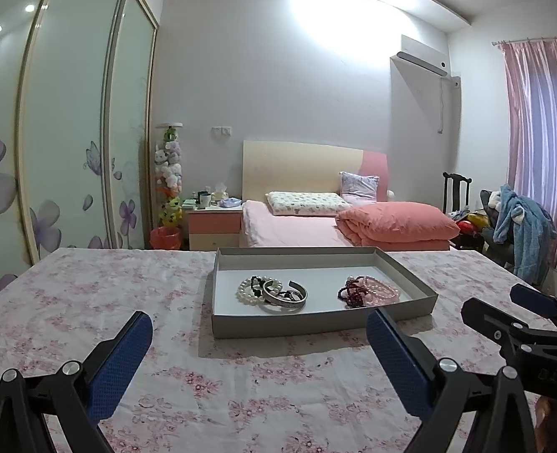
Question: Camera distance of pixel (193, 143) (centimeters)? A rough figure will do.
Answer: 219

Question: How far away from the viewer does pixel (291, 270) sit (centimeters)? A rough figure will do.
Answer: 47

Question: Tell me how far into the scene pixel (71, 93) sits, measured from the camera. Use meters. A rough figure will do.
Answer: 0.83

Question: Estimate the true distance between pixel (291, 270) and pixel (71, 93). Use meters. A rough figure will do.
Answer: 1.31

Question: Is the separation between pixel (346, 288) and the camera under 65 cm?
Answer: yes

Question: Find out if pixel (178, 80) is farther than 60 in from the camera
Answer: yes

